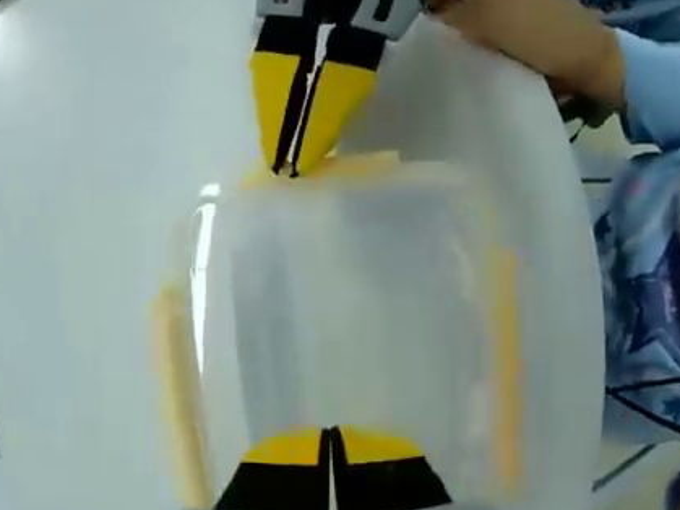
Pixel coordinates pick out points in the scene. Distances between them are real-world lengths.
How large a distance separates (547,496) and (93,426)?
35.6cm

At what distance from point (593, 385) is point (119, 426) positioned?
357 mm

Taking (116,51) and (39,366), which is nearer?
(39,366)

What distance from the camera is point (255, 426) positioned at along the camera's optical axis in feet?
0.628

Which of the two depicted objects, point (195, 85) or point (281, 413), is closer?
point (281, 413)

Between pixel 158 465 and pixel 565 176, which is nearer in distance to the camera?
pixel 158 465

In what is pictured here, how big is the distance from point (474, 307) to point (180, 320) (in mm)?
189

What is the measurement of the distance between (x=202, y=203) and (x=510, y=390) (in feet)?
0.797

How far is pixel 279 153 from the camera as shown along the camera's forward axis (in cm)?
12.6

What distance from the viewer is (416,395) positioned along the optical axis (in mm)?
197

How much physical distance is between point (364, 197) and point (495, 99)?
0.142 meters

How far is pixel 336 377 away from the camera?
0.651 ft

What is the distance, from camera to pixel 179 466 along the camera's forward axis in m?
0.183

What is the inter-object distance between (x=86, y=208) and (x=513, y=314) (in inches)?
12.71

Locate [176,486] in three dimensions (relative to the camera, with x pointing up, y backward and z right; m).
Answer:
(-0.162, -0.180, -0.113)

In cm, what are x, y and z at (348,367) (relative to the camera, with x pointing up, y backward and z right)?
(-6.8, -20.0, 0.5)

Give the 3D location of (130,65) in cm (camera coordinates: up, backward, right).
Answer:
(17.7, -23.9, -19.0)

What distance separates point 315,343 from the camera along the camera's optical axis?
202 mm

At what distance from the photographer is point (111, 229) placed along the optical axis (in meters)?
0.212

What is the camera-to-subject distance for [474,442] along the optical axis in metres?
0.192

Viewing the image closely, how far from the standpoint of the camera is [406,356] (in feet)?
0.662
